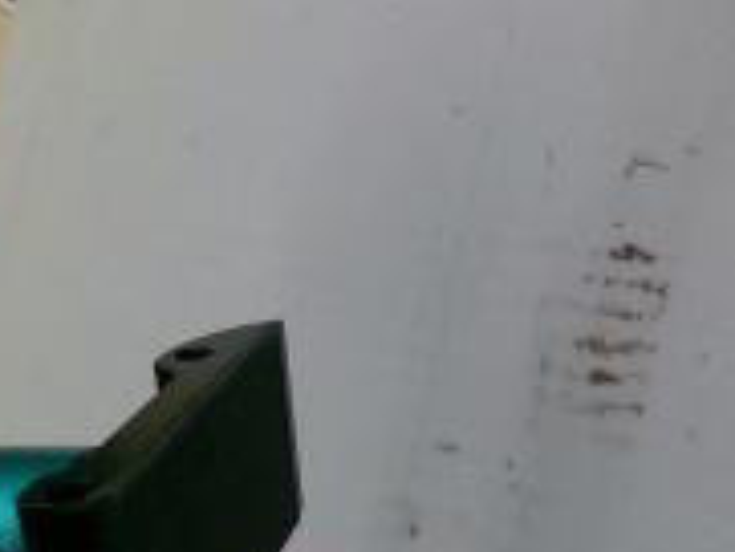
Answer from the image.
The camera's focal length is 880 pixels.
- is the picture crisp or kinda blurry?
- kinda blurry and low-res
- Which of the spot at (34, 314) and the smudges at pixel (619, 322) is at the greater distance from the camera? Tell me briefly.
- The more distant is the spot at (34, 314).
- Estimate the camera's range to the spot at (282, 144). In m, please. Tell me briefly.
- The depth is 0.35 metres.
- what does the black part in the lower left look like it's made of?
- probably plastic
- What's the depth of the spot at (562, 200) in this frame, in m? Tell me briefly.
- It's 0.32 metres away.
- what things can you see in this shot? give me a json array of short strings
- ["pale surface", "brown marks", "black gripper part", "teal object at the edge"]
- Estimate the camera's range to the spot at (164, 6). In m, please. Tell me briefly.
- It's 0.38 metres away.
